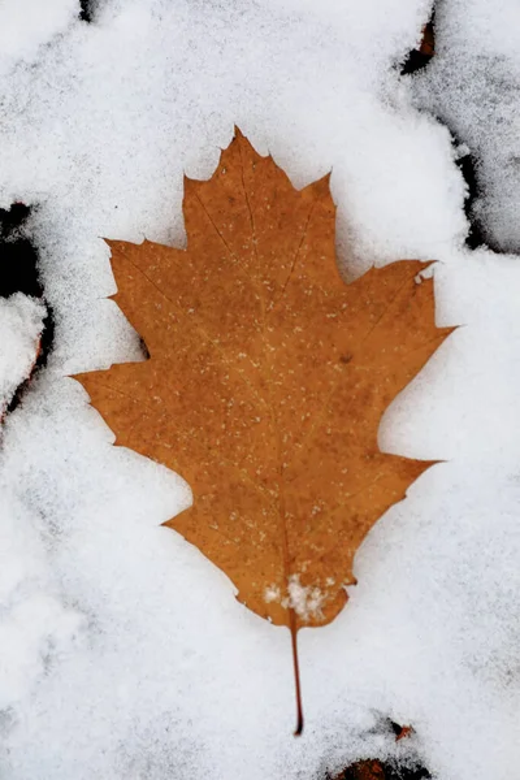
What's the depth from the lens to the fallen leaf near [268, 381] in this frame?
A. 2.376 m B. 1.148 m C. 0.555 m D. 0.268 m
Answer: D
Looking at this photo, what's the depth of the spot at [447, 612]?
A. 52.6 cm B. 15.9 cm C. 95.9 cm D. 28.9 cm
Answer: D
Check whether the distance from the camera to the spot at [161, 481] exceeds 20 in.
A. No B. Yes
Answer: A
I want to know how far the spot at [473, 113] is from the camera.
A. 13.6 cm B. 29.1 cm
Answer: B
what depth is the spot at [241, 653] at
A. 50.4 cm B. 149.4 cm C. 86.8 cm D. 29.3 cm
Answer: D
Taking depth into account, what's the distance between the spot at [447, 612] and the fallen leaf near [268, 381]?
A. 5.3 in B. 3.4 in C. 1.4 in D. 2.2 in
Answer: B
